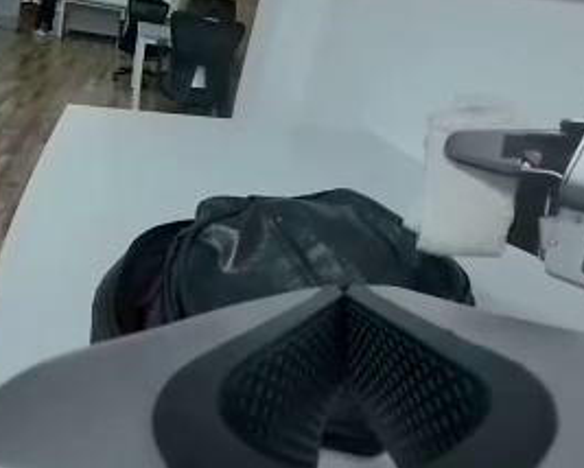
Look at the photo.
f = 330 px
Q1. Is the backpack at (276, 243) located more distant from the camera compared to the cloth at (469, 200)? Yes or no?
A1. yes

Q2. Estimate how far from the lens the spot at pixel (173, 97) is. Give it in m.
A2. 2.155

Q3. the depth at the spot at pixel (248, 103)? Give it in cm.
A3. 175.2

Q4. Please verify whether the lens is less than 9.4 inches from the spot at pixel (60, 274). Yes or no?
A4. no

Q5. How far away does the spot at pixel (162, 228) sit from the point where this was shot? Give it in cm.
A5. 37.9

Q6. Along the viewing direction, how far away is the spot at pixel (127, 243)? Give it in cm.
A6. 41.9

